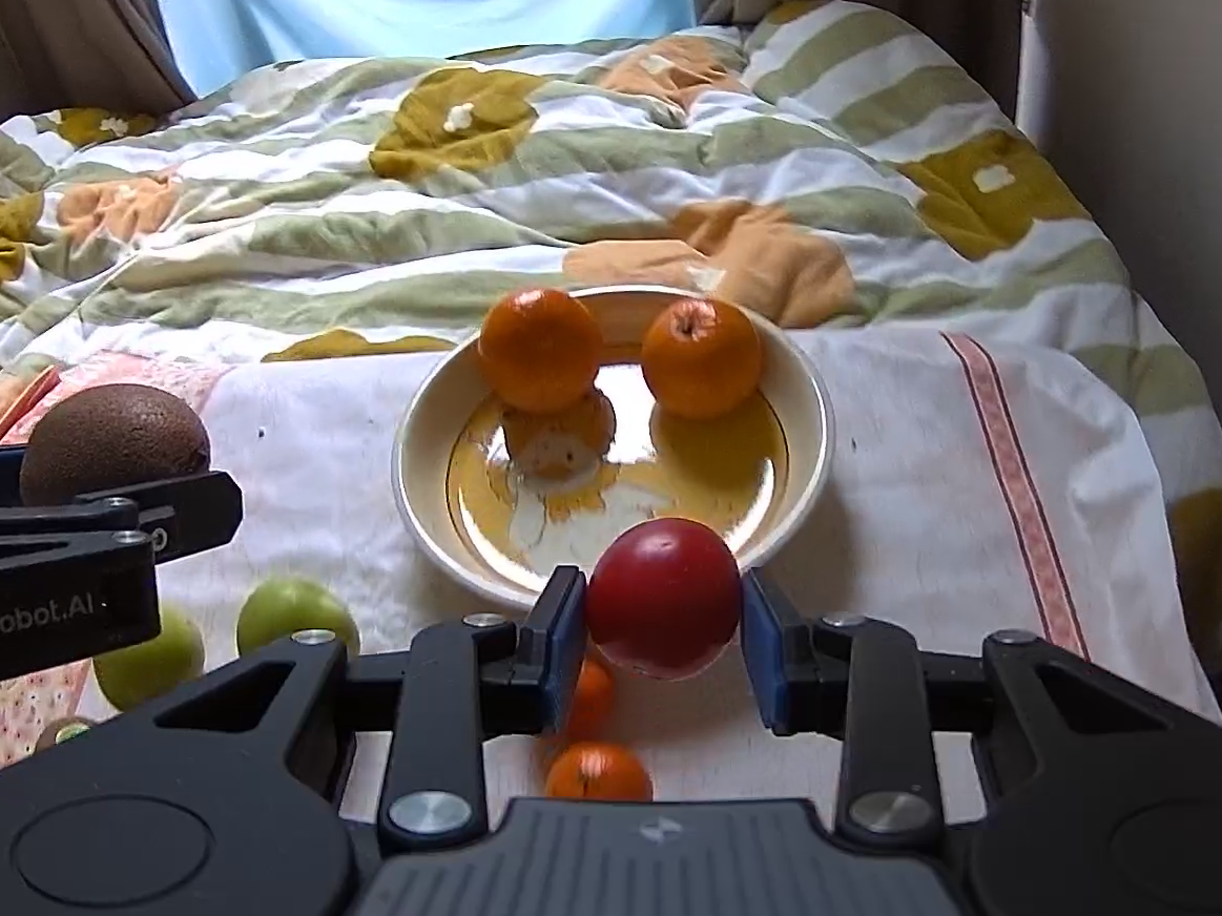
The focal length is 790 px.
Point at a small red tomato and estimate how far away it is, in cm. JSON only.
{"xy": [666, 586], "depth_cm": 13.4}
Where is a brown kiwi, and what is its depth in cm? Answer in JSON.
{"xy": [111, 434], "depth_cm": 15.8}
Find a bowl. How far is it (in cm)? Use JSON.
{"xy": [748, 472], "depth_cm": 36.0}
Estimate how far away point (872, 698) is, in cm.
7.8
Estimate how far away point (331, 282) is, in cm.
84.7
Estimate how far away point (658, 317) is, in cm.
38.2
